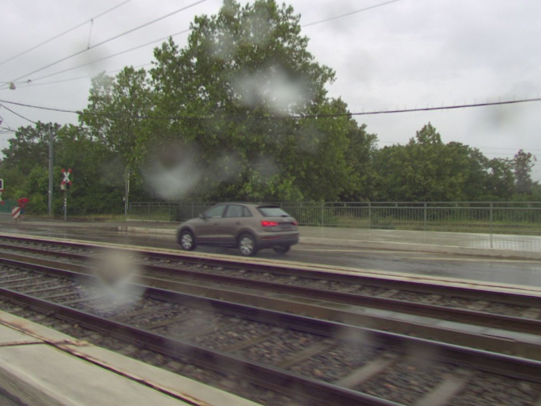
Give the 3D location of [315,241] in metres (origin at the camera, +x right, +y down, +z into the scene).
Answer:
(1.22, 0.99, 12.81)

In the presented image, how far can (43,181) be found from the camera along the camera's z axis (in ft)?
150

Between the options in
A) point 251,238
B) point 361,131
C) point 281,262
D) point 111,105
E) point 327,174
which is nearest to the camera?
point 281,262

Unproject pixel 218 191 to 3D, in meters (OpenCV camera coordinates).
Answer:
(-3.14, -0.65, 28.00)

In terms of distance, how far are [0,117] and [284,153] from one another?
2525 cm

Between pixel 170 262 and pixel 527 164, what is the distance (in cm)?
8454

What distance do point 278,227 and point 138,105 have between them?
121 feet

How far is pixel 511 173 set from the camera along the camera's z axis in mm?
80935

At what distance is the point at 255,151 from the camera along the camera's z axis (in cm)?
2619

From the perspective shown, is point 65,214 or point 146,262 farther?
point 65,214

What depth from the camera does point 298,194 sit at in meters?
25.2

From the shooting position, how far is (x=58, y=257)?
11970mm

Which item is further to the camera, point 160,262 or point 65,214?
point 65,214

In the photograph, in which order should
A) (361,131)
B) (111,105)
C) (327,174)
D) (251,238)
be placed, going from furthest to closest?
(361,131), (111,105), (327,174), (251,238)

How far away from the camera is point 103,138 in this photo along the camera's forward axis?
4734 cm

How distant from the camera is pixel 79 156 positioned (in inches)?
1847

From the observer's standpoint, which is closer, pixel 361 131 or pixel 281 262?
pixel 281 262

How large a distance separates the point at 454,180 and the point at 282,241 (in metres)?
37.6

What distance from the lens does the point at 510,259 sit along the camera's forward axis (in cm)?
1407

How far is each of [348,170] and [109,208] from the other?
25.2m

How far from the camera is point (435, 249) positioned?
50.7ft

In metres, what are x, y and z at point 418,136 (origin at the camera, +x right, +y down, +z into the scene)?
(14.86, -6.49, 47.89)

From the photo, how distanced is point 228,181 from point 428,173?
83.5 feet
